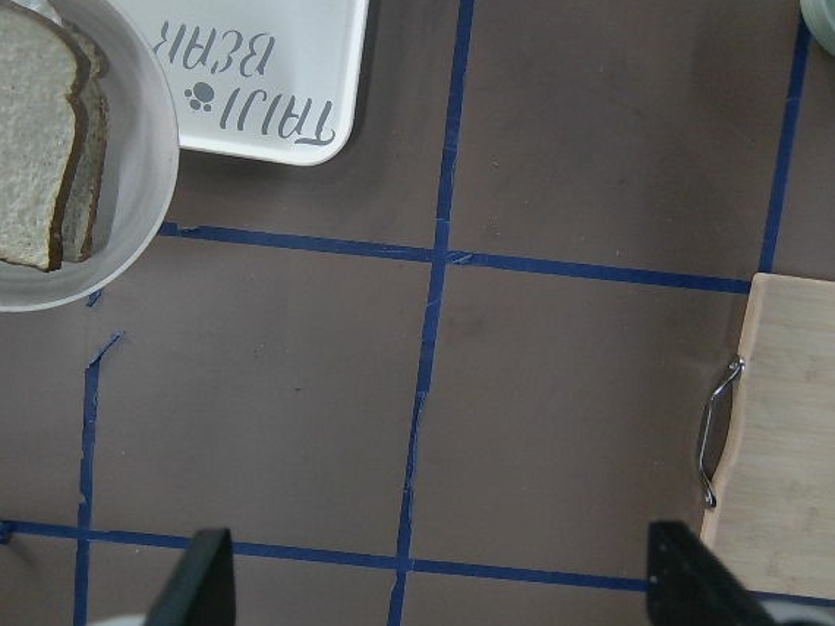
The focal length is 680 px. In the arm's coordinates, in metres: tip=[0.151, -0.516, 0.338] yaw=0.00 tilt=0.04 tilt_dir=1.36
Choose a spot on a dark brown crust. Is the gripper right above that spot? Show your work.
Dark brown crust: pixel (54, 249)
Going straight down, the gripper lands at: (399, 340)
Error right in the image ≈ -0.177 m
Error up in the image ≈ 0.072 m
Image right, in the arm's axes = (cos(yaw), sin(yaw)) = (cos(0.00), sin(0.00)) = (1.000, 0.000)
Image up, in the arm's axes = (-sin(yaw), cos(yaw)) = (0.000, 1.000)
Move = error right × image right + error up × image up = -0.177 × (1.000, 0.000) + 0.072 × (0.000, 1.000) = (-0.177, 0.072) m
New position = tip + move = (0.151, -0.516) + (-0.177, 0.072) = (-0.026, -0.444) m
Length of the move = √((-0.177)² + 0.072²) = 0.191 m
Lined up (within 0.02 m)? 0.191 ≥ 0.02, so no
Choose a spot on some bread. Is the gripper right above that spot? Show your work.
Bread: pixel (3, 74)
Going straight down, the gripper lands at: (399, 340)
Error right in the image ≈ -0.192 m
Error up in the image ≈ 0.157 m
Image right, in the arm's axes = (cos(yaw), sin(yaw)) = (cos(0.00), sin(0.00)) = (1.000, 0.000)
Image up, in the arm's axes = (-sin(yaw), cos(yaw)) = (0.000, 1.000)
Move = error right × image right + error up × image up = -0.192 × (1.000, 0.000) + 0.157 × (0.000, 1.000) = (-0.192, 0.157) m
New position = tip + move = (0.151, -0.516) + (-0.192, 0.157) = (-0.041, -0.359) m
Length of the move = √((-0.192)² + 0.157²) = 0.248 m
Lined up (within 0.02 m)? 0.248 ≥ 0.02, so no
